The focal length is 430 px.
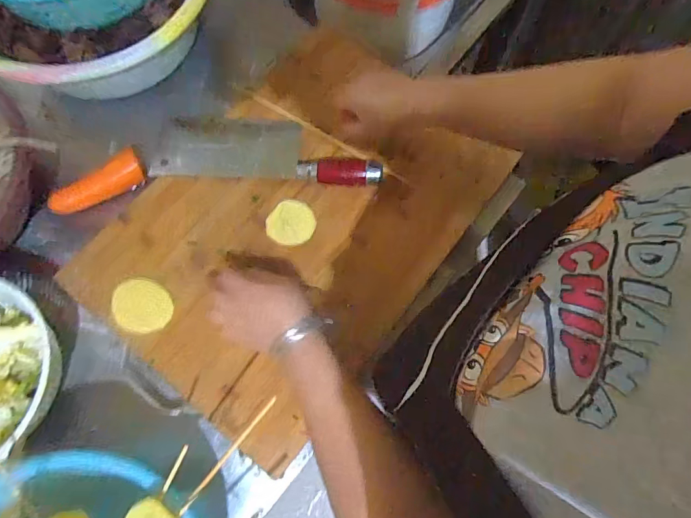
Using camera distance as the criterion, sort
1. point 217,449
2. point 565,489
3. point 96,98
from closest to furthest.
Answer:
point 565,489 < point 217,449 < point 96,98

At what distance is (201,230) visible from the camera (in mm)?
539

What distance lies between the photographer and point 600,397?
0.17 m

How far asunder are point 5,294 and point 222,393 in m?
0.27

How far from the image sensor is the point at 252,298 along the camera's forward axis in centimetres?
43.2

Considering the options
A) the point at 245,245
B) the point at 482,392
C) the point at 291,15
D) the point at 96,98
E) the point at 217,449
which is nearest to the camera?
the point at 482,392

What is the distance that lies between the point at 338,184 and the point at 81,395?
40.6cm

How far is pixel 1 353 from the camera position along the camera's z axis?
19.07 inches

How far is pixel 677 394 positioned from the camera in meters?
0.16

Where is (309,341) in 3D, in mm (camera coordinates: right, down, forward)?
(-35, 79, 413)

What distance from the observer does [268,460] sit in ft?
1.54

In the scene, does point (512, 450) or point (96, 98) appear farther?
point (96, 98)

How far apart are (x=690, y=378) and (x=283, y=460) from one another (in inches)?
16.09

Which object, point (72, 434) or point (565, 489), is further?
point (72, 434)

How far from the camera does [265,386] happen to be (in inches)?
19.04

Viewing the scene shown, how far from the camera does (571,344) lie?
196 mm

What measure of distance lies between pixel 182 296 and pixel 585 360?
43.9 centimetres

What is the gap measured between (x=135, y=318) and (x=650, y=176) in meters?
0.51

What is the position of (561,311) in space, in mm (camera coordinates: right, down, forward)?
(103, 25, 205)

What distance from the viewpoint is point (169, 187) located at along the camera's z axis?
1.813ft

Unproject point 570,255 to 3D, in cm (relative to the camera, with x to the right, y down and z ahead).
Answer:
(11.6, -0.2, 22.3)

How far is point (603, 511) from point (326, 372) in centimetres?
27.8

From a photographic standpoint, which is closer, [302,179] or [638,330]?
[638,330]
